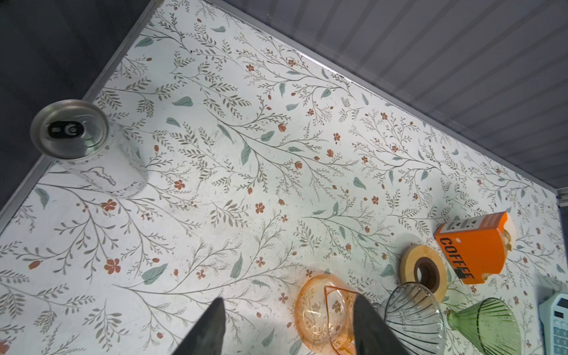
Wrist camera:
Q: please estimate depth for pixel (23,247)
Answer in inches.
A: 11.1 in
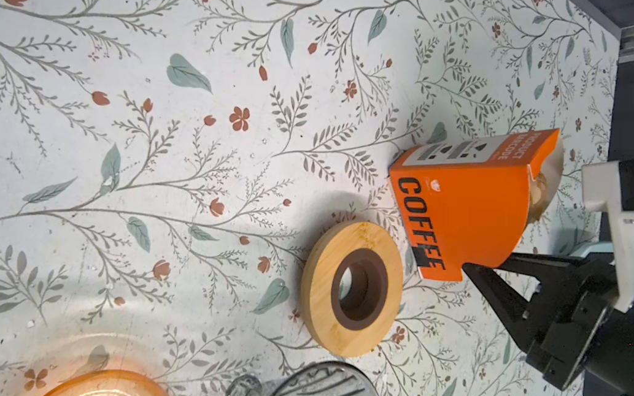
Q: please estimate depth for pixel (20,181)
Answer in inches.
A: 8.0 in
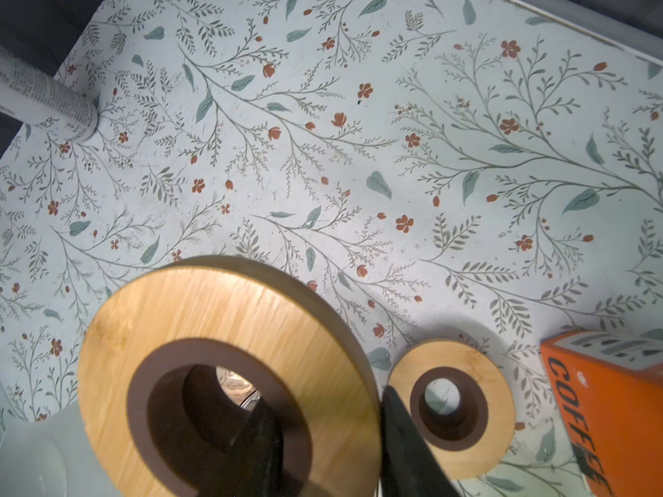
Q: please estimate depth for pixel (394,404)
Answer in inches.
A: 3.3 in
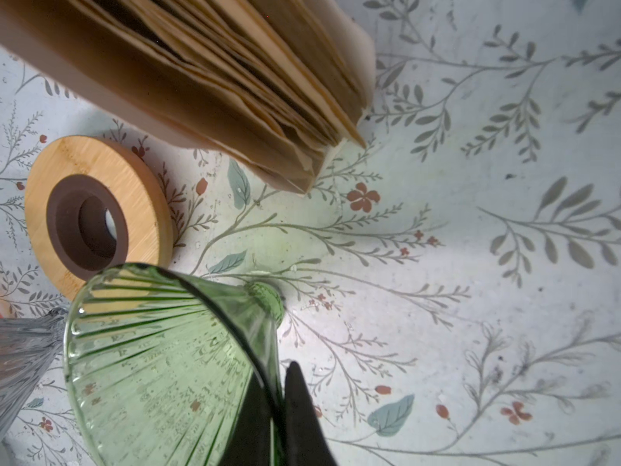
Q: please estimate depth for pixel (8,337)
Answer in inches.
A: 5.6 in
